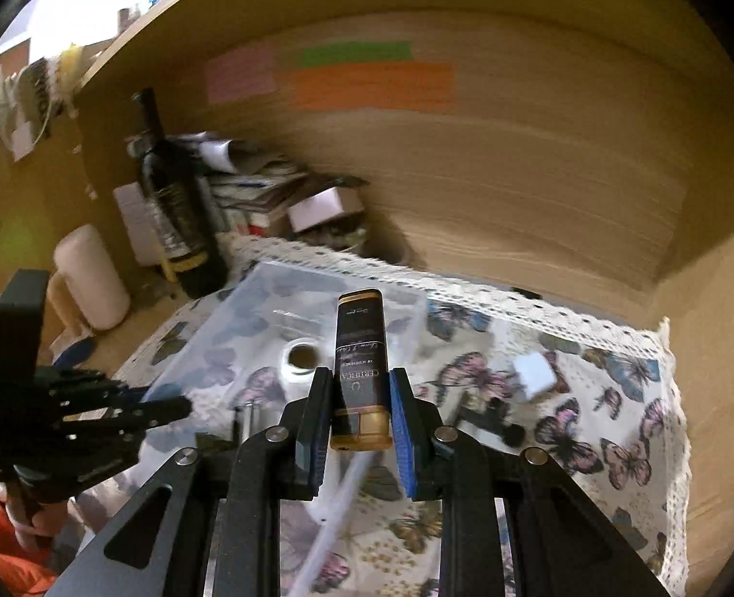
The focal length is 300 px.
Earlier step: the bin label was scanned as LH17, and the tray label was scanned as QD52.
I want the one farther from the camera, the butterfly cloth at pixel 583,420 or the dark gold-capped tube at pixel 361,362.

butterfly cloth

Depth estimate for point 552,103, please. I need it in inches. A rough figure will do. Leave out the unit.

9

what's the real distance the dark gold-capped tube at pixel 361,362 to the butterfly cloth at pixel 583,420
I need it in inches. A rough figure will do. Leave out the unit.

9

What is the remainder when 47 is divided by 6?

The remainder is 5, because 6 times 7 is 42 and 47 minus 42 is 5.

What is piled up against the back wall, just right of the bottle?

A messy stack of papers and books

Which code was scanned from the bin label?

LH17

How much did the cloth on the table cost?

I can't tell the price of the cloth from a photo.

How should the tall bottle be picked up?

Grip it firmly and keep it upright

